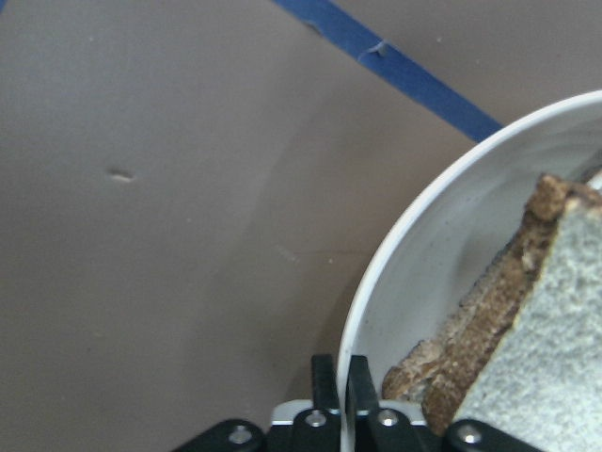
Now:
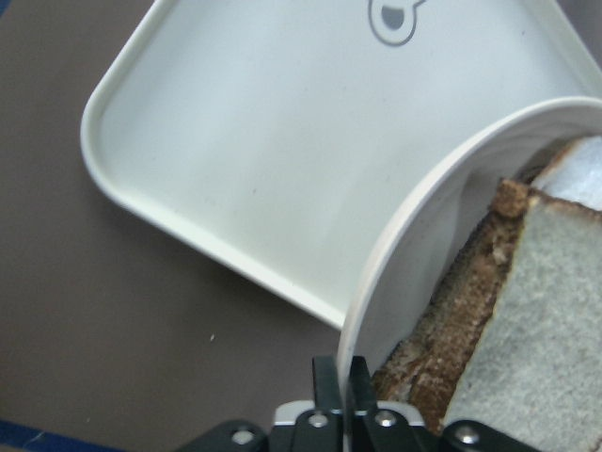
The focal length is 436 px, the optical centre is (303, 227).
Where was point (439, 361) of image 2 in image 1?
moved
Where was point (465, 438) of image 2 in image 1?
on the gripper
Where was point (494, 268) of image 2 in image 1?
moved
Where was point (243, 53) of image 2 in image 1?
out of view
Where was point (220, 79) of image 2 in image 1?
out of view
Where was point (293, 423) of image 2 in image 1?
on the gripper
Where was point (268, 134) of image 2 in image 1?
out of view
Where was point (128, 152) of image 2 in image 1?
out of view
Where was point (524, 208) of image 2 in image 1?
moved
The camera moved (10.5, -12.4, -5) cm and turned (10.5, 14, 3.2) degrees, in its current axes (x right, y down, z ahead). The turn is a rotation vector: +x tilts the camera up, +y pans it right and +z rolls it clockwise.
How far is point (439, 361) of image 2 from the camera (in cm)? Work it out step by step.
Match in image 1: it moved, so can't triangulate
Depth: about 16.6 cm
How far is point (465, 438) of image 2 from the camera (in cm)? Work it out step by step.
Match in image 1: it moves with the camera, so can't triangulate
Depth: about 10.3 cm
